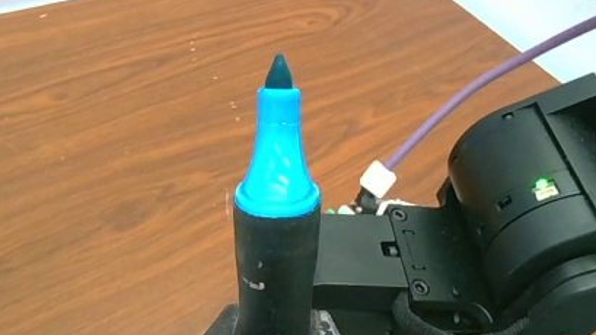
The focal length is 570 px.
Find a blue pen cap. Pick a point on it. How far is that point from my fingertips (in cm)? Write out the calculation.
Where the fingertips would meet: pixel (279, 321), depth ≈ 14.8 cm
Blue pen cap: pixel (277, 187), depth ≈ 10.0 cm
Forward = object depth - fingertip depth = 10.0 - 14.8 = -4.8 cm
Right of the fingertips ≈ 0.2 cm
Down from the fingertips ≈ -3.1 cm
Total distance = √(forward² + right² + down²) = √((-4.8)² + 0.2² + (-3.1)²) = 5.7 cm
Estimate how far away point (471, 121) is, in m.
0.69
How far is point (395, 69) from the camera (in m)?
0.72
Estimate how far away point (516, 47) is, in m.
0.89
